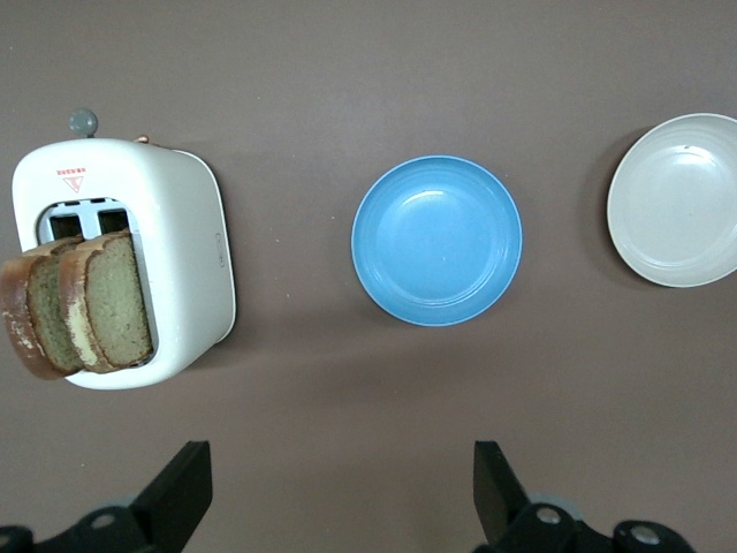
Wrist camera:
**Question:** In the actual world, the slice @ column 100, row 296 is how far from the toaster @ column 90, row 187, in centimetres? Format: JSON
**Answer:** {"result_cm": 10.1}

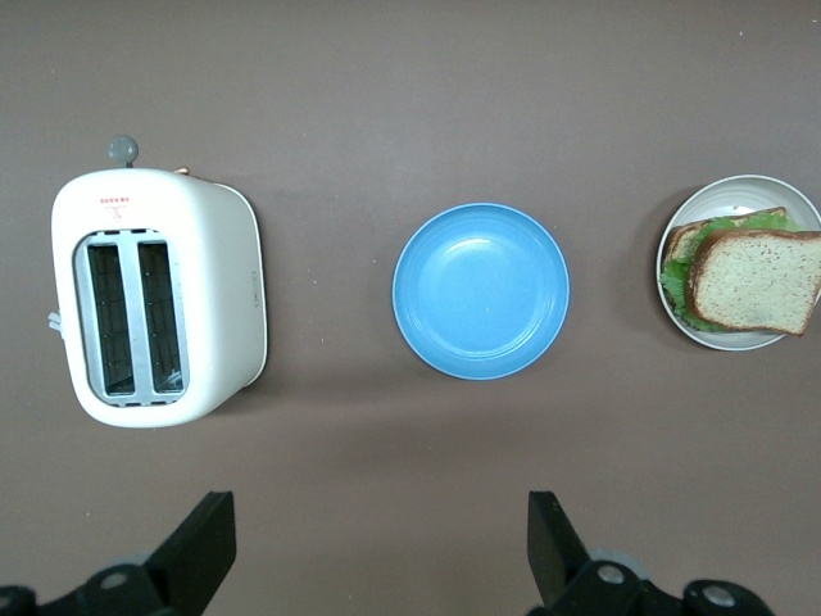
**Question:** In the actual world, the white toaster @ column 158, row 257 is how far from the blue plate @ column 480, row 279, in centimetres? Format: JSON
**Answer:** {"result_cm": 33.1}

